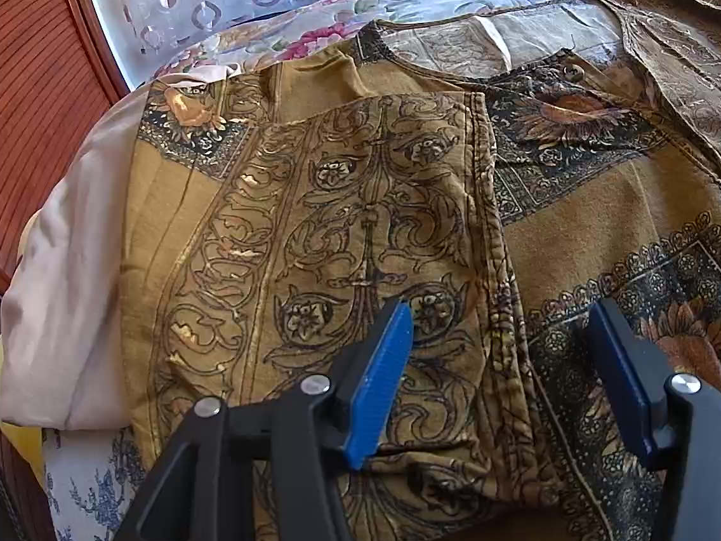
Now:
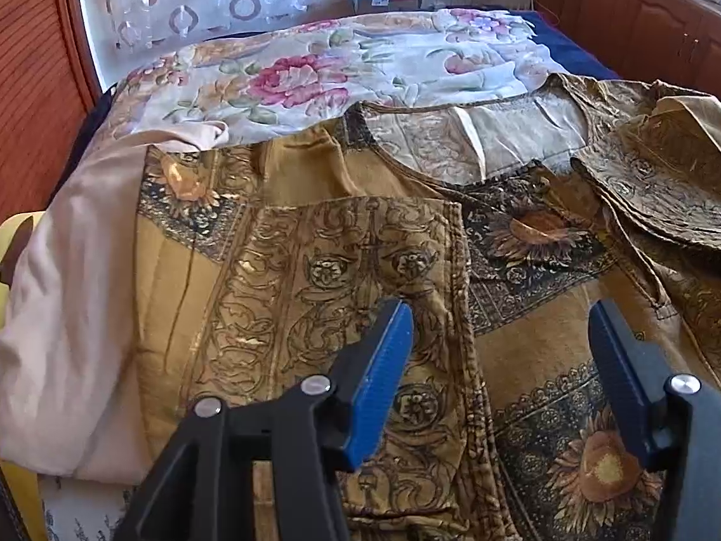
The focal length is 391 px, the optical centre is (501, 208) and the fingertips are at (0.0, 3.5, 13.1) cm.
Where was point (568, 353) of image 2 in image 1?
[613, 244]
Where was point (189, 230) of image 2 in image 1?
[190, 151]
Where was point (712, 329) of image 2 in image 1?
out of view
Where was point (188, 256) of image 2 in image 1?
[186, 174]
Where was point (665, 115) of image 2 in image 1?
[702, 9]
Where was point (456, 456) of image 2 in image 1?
[476, 370]
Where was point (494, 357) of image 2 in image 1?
[527, 247]
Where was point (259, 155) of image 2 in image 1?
[269, 79]
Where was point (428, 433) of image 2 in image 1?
[441, 342]
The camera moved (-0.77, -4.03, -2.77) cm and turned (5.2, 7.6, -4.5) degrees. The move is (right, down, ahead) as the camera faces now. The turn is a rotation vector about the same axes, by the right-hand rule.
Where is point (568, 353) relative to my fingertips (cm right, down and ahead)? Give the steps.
In image 1: (613, 244)
Lens distortion: too large to triangulate
Estimated depth ≈ 16.7 cm
Right of the camera ≈ 3.0 cm
Down from the camera ≈ 6.6 cm
From the fingertips = (right, down, depth) - fingertips = (3.0, 6.6, 16.7) - (0.0, 3.5, 13.1) = (3.0, 3.1, 3.6) cm
Between the fingers? no
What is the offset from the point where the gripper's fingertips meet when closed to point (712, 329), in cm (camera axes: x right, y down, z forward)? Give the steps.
In image 1: out of view, so can't triangulate
Estimated depth ≈ 18.4 cm
Right of the camera ≈ 11.5 cm
Down from the camera ≈ 6.6 cm
From the fingertips = (right, down, depth) - fingertips = (11.5, 6.6, 18.4) - (0.0, 3.5, 13.1) = (11.5, 3.1, 5.3) cm
Between the fingers? no
